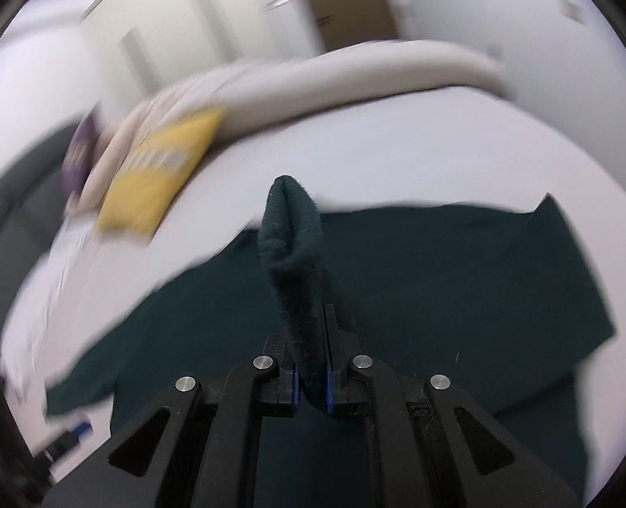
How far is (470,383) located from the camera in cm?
15.8

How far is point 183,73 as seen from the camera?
197.3 centimetres

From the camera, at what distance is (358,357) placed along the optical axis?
0.271 feet

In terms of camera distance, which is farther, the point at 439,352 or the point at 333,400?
the point at 439,352

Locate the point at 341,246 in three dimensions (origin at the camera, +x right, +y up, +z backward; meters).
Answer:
(0.036, 0.009, -0.320)

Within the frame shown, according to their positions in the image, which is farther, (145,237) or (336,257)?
(145,237)

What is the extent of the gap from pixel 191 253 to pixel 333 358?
17.66 inches

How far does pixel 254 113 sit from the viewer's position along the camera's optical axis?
2.461 feet

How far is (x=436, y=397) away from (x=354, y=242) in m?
0.264

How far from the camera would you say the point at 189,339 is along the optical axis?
0.286 m

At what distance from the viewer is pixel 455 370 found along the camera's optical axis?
172 mm

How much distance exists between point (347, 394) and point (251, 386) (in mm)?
30

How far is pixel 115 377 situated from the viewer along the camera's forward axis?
10.64 inches

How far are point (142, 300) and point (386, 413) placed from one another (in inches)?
19.35

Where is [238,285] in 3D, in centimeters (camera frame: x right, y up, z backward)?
(-10.3, -4.4, -33.5)

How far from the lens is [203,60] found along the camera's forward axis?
194.6cm

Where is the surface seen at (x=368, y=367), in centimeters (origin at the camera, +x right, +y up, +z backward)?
(1.9, -3.8, -7.8)

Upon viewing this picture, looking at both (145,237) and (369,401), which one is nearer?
(369,401)

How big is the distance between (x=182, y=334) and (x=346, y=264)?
23.6 cm

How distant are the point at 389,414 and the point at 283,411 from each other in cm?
3.3

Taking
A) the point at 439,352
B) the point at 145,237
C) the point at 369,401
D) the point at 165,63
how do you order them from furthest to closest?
the point at 165,63 → the point at 145,237 → the point at 439,352 → the point at 369,401

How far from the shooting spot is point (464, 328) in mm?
193

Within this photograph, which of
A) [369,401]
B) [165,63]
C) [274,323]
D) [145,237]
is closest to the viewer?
[369,401]
